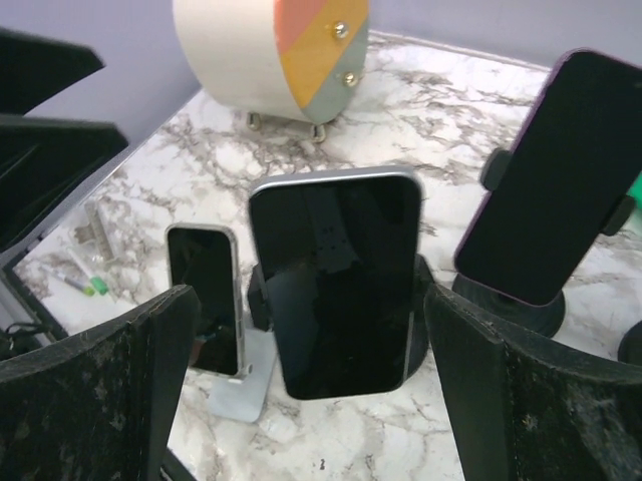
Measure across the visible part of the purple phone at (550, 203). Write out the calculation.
Real size ~ 14.5 cm
Endpoints: (509, 296), (616, 59)
Size in the image = sqrt((616 - 509)**2 + (296 - 59)**2) = 260 px
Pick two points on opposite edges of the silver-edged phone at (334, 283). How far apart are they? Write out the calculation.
Real size ~ 7.5 cm
Endpoints: (250, 286), (414, 281)
Size in the image = sqrt((414 - 250)**2 + (286 - 281)**2) = 164 px
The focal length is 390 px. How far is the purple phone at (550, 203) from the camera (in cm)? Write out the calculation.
Distance = focal length * real size / size in the image = 390 * 14.5 / 260 = 21.8 cm
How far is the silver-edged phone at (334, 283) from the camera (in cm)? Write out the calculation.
Distance = focal length * real size / size in the image = 390 * 7.5 / 164 = 17.8 cm
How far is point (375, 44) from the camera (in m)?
0.708
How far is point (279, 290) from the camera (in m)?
0.178
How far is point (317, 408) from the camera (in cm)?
41.3
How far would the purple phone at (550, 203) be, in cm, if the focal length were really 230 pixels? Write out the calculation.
Distance = focal length * real size / size in the image = 230 * 14.5 / 260 = 12.8 cm
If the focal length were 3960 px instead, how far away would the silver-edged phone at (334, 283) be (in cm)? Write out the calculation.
Distance = focal length * real size / size in the image = 3960 * 7.5 / 164 = 181.1 cm
